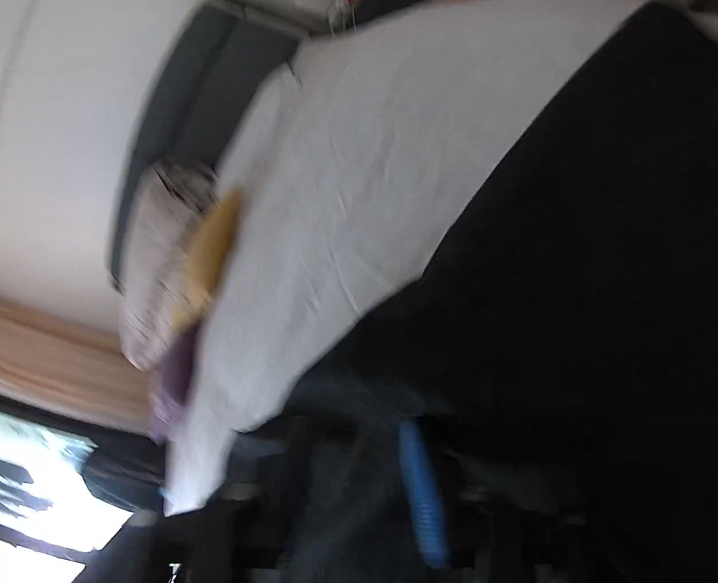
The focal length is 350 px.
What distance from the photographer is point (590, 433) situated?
0.08 metres

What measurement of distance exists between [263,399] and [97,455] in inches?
74.06

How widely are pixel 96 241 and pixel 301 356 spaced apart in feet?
7.58

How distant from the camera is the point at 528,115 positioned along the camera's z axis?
0.485 feet

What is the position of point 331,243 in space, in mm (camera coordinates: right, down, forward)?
(-24, -43, 309)

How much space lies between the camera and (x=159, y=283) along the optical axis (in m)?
1.43

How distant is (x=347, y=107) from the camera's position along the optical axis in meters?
0.41

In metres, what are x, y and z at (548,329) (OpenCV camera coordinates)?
(0.059, 0.010, 0.098)

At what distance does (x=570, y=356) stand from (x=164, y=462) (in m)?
2.11

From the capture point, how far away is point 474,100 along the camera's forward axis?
0.19 m

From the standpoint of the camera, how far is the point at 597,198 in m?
0.10

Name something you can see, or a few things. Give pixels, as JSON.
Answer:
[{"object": "pants", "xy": [643, 281]}, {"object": "window", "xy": [15, 499]}]

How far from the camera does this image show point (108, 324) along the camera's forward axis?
7.142 feet

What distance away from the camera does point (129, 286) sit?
1.42 meters

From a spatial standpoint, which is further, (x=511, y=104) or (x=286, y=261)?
(x=286, y=261)

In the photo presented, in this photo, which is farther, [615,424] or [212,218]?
[212,218]

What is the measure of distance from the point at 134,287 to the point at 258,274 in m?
1.24

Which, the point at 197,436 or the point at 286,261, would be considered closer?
the point at 286,261
